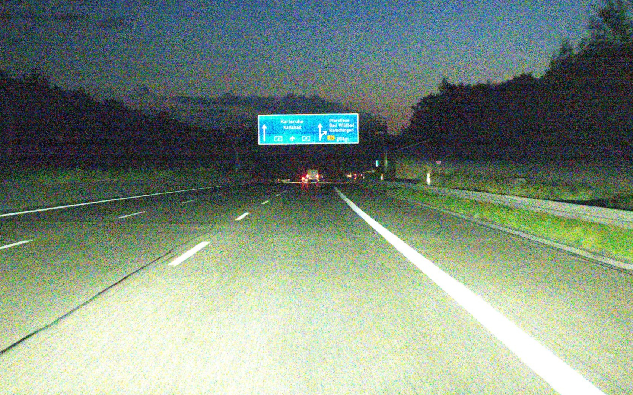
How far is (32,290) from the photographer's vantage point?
15254mm

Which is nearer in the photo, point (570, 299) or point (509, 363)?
point (509, 363)

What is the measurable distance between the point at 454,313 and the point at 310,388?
16.4 ft

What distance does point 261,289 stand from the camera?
15817mm

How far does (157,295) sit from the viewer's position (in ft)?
48.7

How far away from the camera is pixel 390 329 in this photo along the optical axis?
12038 millimetres

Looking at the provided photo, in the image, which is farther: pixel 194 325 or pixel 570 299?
pixel 570 299

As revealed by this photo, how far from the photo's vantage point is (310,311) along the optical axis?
1355 centimetres

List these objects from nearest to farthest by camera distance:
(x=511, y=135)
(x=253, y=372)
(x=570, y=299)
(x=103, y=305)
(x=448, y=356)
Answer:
(x=253, y=372)
(x=448, y=356)
(x=103, y=305)
(x=570, y=299)
(x=511, y=135)

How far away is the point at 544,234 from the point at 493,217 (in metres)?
8.78

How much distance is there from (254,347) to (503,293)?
221 inches

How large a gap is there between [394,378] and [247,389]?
123cm

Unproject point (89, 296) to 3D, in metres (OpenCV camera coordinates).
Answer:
(-2.60, 1.13, 14.66)

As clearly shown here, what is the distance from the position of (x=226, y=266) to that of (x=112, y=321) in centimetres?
706

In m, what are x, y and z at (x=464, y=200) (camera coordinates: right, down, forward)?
(5.29, 0.12, 45.74)

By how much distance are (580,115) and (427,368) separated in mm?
31116

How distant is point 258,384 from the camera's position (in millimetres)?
9041

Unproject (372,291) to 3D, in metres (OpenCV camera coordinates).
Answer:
(0.70, 1.16, 15.76)

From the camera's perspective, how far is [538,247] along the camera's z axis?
2504 centimetres

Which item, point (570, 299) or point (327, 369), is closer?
point (327, 369)

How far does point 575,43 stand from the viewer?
43.6m

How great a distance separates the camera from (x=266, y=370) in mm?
9548

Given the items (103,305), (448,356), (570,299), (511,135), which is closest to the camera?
(448,356)
